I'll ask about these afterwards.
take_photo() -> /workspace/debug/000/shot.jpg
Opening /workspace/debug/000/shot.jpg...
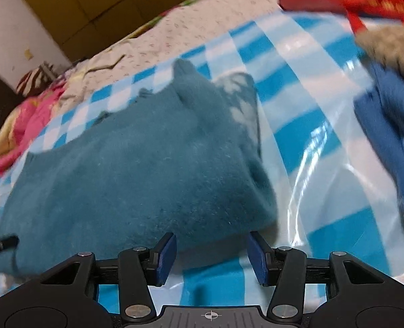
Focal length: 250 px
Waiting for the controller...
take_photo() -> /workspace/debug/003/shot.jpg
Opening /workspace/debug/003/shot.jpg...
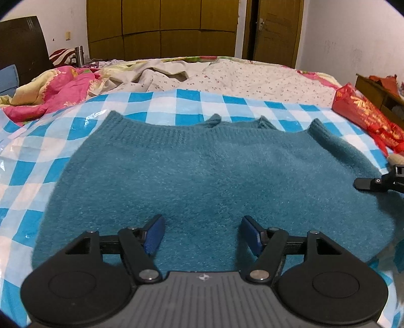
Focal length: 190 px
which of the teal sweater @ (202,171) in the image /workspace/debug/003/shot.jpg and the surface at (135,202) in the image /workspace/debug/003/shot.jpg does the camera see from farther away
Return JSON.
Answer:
{"estimate": "teal sweater @ (202,171) in the image /workspace/debug/003/shot.jpg"}
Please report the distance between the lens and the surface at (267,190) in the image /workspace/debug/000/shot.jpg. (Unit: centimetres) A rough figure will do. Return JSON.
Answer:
{"estimate_cm": 17}
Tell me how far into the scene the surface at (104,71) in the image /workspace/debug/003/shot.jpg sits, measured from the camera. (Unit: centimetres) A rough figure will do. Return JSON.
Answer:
{"estimate_cm": 71}
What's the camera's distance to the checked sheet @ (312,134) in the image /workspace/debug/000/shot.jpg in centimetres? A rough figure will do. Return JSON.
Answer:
{"estimate_cm": 20}
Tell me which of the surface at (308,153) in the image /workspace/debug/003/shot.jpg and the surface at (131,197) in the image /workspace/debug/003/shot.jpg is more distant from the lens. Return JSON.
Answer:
{"estimate": "surface at (308,153) in the image /workspace/debug/003/shot.jpg"}
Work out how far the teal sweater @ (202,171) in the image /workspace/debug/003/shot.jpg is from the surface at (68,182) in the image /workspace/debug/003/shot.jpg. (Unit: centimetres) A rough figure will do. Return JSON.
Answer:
{"estimate_cm": 14}
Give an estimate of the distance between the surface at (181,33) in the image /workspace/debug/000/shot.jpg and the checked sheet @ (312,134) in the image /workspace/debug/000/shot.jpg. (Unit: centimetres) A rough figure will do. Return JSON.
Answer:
{"estimate_cm": 57}
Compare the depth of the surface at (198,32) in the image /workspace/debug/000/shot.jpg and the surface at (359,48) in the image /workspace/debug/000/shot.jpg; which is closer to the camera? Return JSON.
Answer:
{"estimate": "surface at (359,48) in the image /workspace/debug/000/shot.jpg"}
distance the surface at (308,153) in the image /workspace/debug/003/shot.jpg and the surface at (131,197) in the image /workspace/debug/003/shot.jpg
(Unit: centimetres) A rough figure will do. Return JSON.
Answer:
{"estimate_cm": 24}
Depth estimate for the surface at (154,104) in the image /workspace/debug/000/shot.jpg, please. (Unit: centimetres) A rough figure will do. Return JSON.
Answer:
{"estimate_cm": 31}
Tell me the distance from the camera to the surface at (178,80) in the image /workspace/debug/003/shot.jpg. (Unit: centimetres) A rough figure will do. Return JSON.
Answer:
{"estimate_cm": 59}
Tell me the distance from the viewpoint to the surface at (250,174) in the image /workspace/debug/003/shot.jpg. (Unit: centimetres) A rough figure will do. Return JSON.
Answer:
{"estimate_cm": 19}
